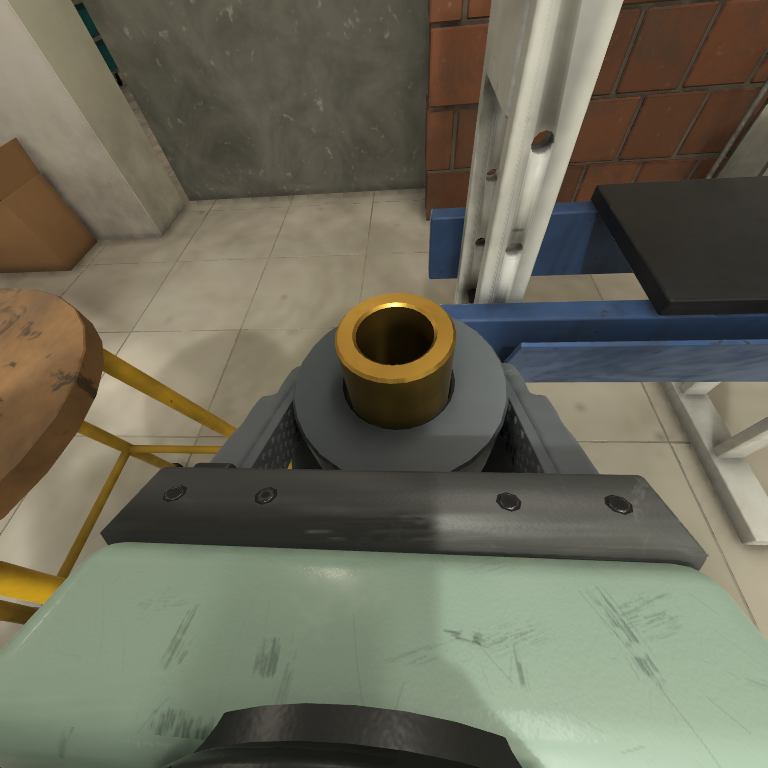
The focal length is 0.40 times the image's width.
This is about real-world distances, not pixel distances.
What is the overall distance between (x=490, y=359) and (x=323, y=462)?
76 mm

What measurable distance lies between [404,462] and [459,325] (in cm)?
6.7

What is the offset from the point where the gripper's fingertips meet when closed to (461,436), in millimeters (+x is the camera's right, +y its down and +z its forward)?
(18, 19, -47)

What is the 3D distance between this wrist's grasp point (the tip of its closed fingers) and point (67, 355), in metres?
0.333

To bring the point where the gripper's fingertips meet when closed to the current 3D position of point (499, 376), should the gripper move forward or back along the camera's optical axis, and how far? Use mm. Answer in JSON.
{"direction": "back", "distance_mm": 34}

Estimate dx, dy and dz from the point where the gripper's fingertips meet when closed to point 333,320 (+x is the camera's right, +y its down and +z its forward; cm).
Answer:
(-18.3, -21.9, 100.3)

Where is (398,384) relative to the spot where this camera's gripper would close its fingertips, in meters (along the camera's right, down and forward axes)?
(-0.004, 0.001, -0.063)

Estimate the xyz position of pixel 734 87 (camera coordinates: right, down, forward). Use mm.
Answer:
(1115, -943, 1073)

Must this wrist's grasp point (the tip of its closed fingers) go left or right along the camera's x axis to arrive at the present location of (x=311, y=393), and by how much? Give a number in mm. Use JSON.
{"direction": "left", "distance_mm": 37}

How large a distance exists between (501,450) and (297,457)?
9.5 cm

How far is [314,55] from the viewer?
50.10 inches

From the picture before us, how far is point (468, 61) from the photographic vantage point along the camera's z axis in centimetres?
104.6

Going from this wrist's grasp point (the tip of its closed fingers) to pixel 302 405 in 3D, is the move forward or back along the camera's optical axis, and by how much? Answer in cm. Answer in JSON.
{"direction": "back", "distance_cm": 3.5}

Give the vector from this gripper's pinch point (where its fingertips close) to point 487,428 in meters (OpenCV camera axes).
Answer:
(0.028, 0.016, -0.046)

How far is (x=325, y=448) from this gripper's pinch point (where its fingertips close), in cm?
5.9

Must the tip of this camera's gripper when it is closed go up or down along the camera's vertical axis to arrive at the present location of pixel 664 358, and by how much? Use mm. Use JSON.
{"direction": "up", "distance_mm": 27}

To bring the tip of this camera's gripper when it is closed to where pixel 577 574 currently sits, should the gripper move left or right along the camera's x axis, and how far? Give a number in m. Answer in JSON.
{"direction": "right", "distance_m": 0.022}

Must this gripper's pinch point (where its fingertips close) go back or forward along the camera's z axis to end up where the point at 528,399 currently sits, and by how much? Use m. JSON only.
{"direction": "back", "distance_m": 0.040}

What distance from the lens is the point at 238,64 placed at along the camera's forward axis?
1.304 meters

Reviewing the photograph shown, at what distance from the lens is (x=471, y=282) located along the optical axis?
0.606 meters
